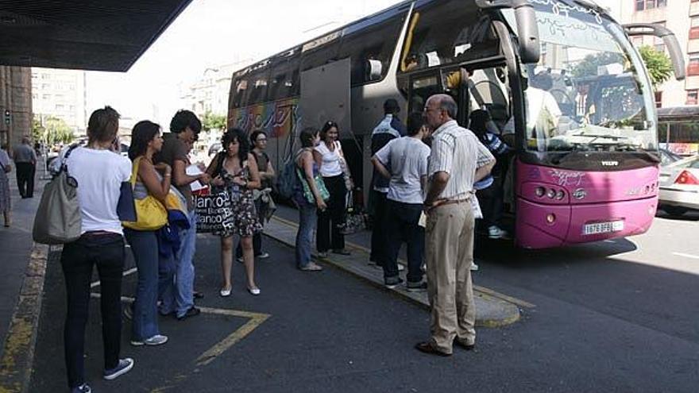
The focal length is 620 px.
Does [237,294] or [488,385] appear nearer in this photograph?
[488,385]

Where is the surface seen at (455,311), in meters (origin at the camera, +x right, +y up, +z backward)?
(0.78, -0.85, -4.57)

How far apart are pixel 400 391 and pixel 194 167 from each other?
2622 mm

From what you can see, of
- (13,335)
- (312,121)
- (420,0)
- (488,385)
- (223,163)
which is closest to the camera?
(488,385)

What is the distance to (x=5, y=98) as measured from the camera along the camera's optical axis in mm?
37094

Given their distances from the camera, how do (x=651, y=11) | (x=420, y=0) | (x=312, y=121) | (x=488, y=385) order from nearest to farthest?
(x=488, y=385) < (x=420, y=0) < (x=312, y=121) < (x=651, y=11)

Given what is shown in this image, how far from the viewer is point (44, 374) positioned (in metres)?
4.23

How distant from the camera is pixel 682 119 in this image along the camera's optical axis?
2370 centimetres

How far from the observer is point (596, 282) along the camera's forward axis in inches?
275

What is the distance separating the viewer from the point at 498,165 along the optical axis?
7.59 metres

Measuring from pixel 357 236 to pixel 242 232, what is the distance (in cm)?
424

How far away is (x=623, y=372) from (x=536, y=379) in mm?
650

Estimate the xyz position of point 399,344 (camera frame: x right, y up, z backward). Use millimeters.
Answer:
(393, -1156, -4824)

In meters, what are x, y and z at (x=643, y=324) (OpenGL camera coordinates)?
(2.57, -1.12, -5.43)

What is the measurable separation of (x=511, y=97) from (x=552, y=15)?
50.5 inches

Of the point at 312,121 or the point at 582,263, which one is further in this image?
the point at 312,121

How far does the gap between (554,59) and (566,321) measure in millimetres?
3458

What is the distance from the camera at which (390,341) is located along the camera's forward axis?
490 centimetres

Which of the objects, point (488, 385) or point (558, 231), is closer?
point (488, 385)

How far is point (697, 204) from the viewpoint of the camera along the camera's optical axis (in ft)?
39.9

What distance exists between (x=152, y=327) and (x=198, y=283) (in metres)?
2.00

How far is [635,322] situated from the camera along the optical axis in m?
5.48

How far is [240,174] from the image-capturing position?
605 cm
